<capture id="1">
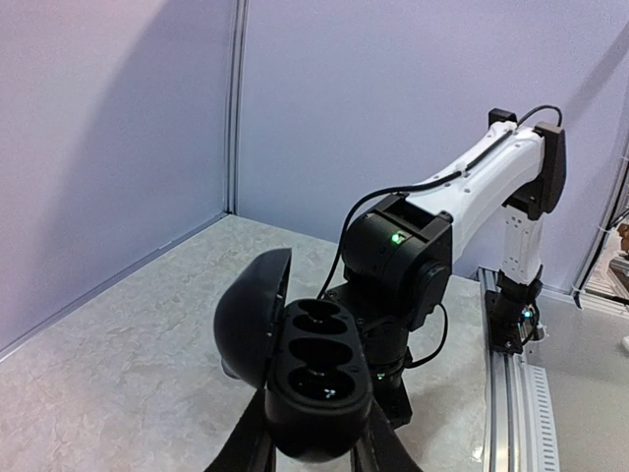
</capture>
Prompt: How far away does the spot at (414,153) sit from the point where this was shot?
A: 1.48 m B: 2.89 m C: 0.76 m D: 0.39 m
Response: C

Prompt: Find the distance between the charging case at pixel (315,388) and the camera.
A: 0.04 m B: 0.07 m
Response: B

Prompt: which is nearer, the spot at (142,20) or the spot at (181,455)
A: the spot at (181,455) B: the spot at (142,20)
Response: A

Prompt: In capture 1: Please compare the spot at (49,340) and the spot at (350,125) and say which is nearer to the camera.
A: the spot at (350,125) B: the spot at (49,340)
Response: B

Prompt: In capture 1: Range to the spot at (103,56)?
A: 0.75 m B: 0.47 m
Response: B

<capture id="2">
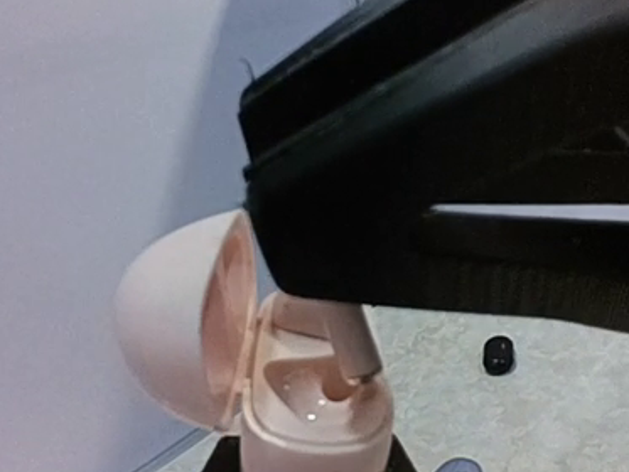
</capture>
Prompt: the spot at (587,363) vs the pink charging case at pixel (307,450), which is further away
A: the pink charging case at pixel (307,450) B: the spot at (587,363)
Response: B

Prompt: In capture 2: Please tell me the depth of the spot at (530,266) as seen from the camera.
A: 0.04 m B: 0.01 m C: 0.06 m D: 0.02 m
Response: C

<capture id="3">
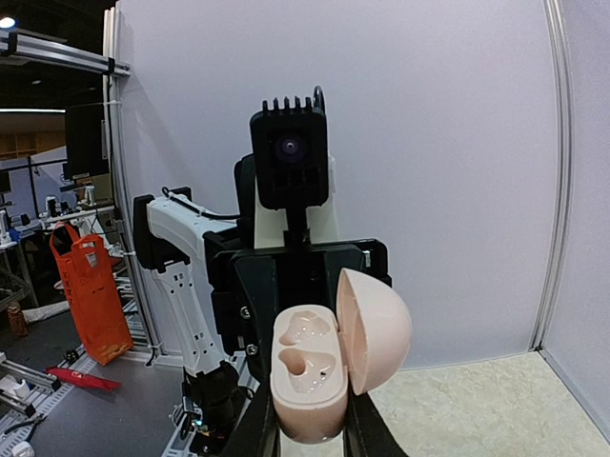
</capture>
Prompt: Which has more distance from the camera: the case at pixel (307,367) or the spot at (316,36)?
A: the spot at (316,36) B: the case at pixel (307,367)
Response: A

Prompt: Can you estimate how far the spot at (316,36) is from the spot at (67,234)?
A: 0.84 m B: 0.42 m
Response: A

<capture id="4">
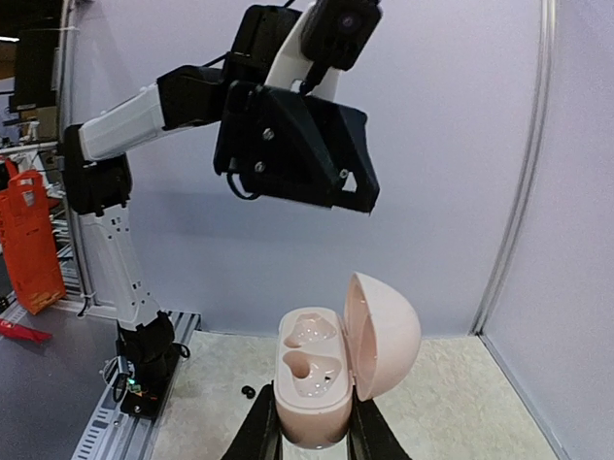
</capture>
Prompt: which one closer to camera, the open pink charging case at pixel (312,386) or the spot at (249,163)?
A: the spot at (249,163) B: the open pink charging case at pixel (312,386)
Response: B

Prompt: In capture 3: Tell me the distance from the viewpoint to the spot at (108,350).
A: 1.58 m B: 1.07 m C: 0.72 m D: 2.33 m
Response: C

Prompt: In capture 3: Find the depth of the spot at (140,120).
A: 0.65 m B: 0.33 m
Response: A

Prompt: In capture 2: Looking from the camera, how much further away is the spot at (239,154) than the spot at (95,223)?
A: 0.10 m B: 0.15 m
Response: B

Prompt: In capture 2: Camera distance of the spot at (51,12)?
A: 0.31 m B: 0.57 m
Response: B

